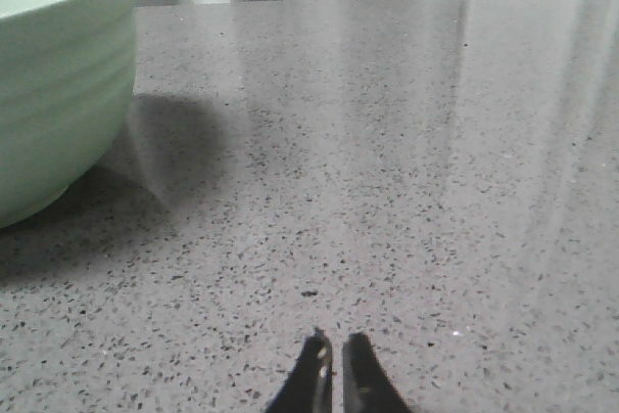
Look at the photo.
Along the gripper's pointing direction, how far is the fingertip plane from the bowl at x=51, y=102 (cm)? Answer in JSON.
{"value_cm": 9.2}
Tell me the horizontal and vertical moves to align the end effector with the bowl at x=51, y=102. (Unit: cm) Answer in JSON. Count left and up as positive.
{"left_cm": 10.1, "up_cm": 5.1}
